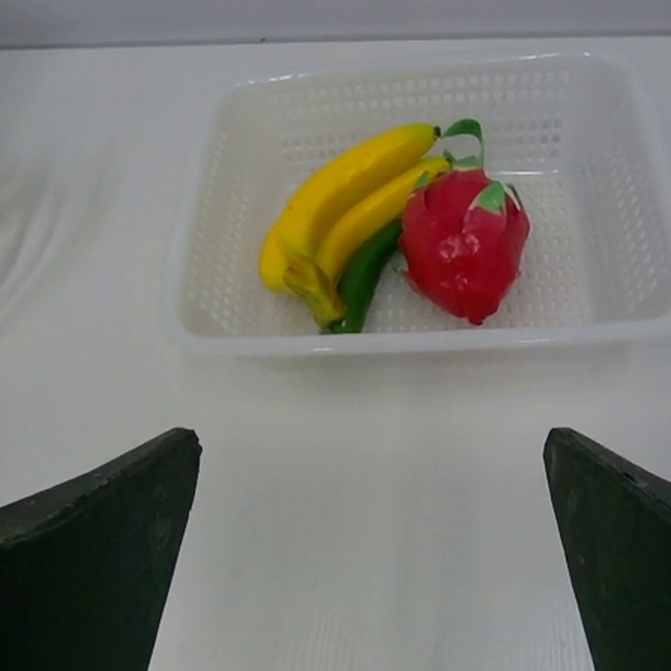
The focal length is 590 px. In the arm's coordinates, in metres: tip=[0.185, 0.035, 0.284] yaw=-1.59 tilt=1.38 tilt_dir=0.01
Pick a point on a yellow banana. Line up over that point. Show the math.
Yellow banana: pixel (359, 171)
Going straight down, the gripper lands at: (416, 588)
Offset right in the picture ≈ -0.035 m
Offset up in the picture ≈ 0.301 m
Picture right, in the arm's axes = (cos(yaw), sin(yaw)) = (cos(-1.59), sin(-1.59)) = (-0.019, -1.000)
Picture up, in the arm's axes = (-sin(yaw), cos(yaw)) = (1.000, -0.019)
Move = offset right × picture right + offset up × picture up = -0.035 × (-0.019, -1.000) + 0.301 × (1.000, -0.019) = (0.302, 0.029) m
New position = tip + move = (0.185, 0.035) + (0.302, 0.029) = (0.487, 0.064) m
Distance to move = √(0.302² + 0.029²) = 0.303 m
Already lined up (within 0.02 m)? 0.303 ≥ 0.02, so no
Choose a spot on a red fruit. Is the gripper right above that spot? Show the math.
Red fruit: pixel (466, 228)
Going straight down, the gripper lands at: (416, 588)
Offset right in the picture ≈ 0.044 m
Offset up in the picture ≈ 0.218 m
Picture right, in the arm's axes = (cos(yaw), sin(yaw)) = (cos(-1.59), sin(-1.59)) = (-0.019, -1.000)
Picture up, in the arm's axes = (-sin(yaw), cos(yaw)) = (1.000, -0.019)
Move = offset right × picture right + offset up × picture up = 0.044 × (-0.019, -1.000) + 0.218 × (1.000, -0.019) = (0.217, -0.048) m
New position = tip + move = (0.185, 0.035) + (0.217, -0.048) = (0.402, -0.013) m
Distance to move = √(0.217² + (-0.048)²) = 0.222 m
Lined up (within 0.02 m)? 0.222 ≥ 0.02, so no
